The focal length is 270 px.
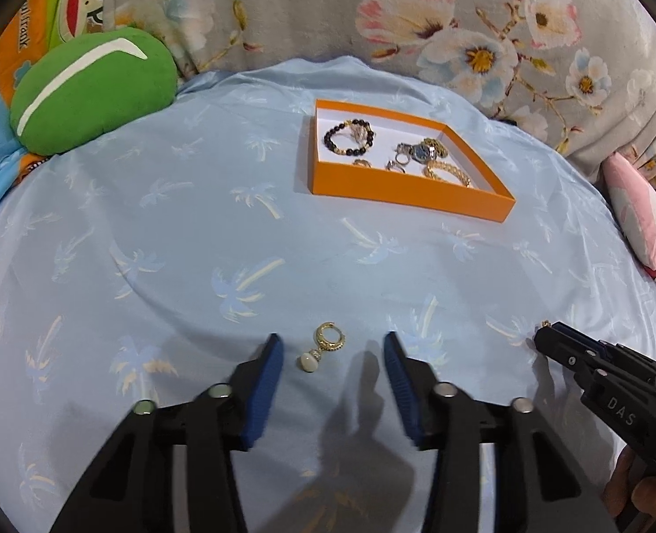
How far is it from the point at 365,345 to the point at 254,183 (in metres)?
0.16

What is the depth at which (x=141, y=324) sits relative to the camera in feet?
0.40

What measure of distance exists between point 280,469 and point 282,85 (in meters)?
0.52

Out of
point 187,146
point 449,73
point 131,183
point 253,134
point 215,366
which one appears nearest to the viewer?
point 215,366

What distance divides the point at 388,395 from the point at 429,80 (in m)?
0.58

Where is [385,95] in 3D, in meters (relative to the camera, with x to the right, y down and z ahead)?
(0.101, -0.303, 0.403)

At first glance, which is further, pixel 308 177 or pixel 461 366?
pixel 308 177

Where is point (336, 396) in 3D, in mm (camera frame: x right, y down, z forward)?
(4, 61, 117)

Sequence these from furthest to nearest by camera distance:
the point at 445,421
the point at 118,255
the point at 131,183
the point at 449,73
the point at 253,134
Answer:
the point at 449,73 → the point at 253,134 → the point at 131,183 → the point at 118,255 → the point at 445,421

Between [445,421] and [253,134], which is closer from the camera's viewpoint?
[445,421]

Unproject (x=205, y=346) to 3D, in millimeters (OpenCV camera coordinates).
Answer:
(-62, 40, 123)

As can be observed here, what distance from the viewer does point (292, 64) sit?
39.6 cm

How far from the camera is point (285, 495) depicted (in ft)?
0.27

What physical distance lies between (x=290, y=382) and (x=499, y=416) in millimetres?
91

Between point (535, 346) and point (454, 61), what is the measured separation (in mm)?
540

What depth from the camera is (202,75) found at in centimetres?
41.7

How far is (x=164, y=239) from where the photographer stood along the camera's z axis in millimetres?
166

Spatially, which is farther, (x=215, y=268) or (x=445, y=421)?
(x=215, y=268)

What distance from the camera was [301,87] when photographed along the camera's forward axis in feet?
1.32

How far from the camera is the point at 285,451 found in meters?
0.10

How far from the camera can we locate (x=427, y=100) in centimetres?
39.9

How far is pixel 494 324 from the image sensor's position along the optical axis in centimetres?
15.7

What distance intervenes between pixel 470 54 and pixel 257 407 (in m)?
0.63
